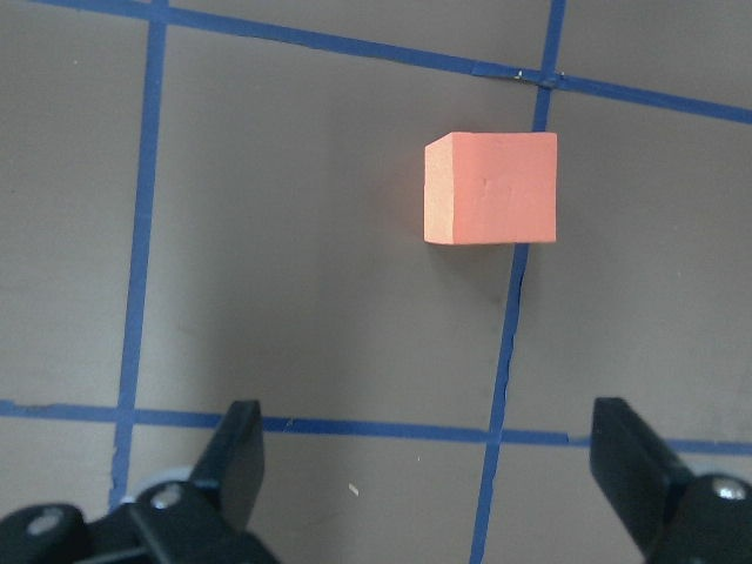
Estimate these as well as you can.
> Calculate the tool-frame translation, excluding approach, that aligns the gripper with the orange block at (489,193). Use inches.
Right: 1.6 in / up: 2.2 in.
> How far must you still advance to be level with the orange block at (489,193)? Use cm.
15.6 cm.
